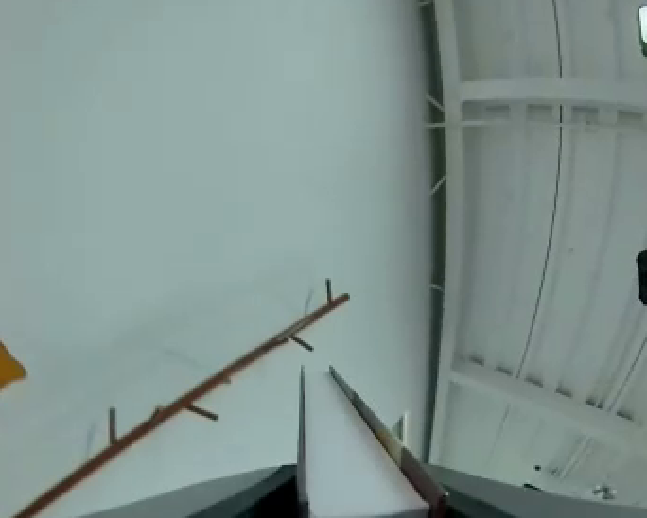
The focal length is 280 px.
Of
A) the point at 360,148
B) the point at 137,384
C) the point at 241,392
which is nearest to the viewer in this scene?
the point at 137,384

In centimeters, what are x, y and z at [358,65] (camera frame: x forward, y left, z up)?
(124.5, -14.6, 89.7)

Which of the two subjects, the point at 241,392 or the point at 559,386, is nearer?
the point at 241,392

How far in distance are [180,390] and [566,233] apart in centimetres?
208.0

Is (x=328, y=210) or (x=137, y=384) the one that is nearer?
(x=137, y=384)

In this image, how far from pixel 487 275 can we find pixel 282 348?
1.551 metres

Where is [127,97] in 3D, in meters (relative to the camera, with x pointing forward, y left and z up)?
(0.653, 0.499, 0.441)

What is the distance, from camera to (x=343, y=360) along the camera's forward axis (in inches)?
52.36

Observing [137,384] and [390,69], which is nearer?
[137,384]

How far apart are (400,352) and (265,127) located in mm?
1456

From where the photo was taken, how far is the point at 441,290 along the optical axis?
202.6cm

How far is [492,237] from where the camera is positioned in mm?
1769

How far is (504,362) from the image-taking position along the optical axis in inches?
73.22

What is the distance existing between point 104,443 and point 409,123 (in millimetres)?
1962

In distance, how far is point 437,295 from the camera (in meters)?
2.015

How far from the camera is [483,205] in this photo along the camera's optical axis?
5.803 ft

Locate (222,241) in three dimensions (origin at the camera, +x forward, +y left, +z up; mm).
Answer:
(881, 312, 62)

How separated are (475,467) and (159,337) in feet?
10.274

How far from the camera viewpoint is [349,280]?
4.297 ft

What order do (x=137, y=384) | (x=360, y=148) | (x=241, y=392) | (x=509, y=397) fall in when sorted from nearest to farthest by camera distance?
(x=137, y=384) < (x=241, y=392) < (x=360, y=148) < (x=509, y=397)

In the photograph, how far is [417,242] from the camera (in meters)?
1.725

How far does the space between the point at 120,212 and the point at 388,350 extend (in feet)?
4.834

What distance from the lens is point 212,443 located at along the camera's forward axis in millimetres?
872
